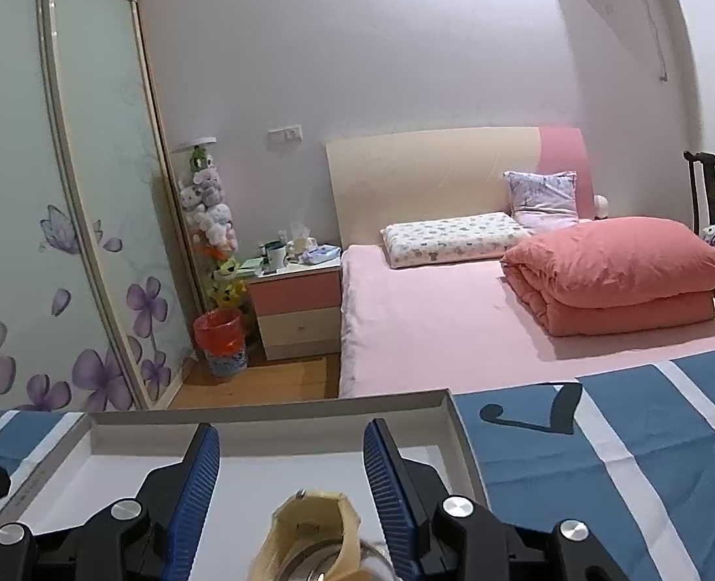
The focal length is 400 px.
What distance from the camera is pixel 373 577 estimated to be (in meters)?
0.181

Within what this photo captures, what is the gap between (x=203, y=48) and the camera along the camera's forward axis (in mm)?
1823

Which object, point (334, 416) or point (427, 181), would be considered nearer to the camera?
point (334, 416)

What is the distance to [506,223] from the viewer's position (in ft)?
5.947

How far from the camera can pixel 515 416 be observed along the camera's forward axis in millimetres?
303

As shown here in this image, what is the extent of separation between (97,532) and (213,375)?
6.636ft

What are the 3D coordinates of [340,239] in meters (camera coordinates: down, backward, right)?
(-0.272, -2.150, -0.085)

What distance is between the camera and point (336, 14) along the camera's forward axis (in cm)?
179.3

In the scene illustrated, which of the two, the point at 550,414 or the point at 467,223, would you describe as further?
the point at 467,223

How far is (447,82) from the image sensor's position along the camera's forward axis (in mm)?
1912

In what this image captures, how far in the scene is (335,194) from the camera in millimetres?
2035

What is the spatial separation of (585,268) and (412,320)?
54.0 cm

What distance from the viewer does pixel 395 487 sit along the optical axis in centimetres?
8.6

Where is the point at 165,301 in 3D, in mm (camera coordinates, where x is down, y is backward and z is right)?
(43, -1857, -948)

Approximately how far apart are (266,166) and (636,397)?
2.036 m

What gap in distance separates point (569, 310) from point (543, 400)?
2.593 ft

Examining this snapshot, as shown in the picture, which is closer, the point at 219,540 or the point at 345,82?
the point at 219,540

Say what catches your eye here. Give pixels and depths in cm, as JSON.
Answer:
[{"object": "red bin", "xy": [221, 340], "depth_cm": 183.0}, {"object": "nightstand", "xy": [296, 311], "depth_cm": 191.9}, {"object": "folded coral quilt", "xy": [614, 278], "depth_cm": 91.9}, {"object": "yellow watch", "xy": [313, 540], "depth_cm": 19.9}, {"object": "pink bed", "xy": [457, 318], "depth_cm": 120.6}]
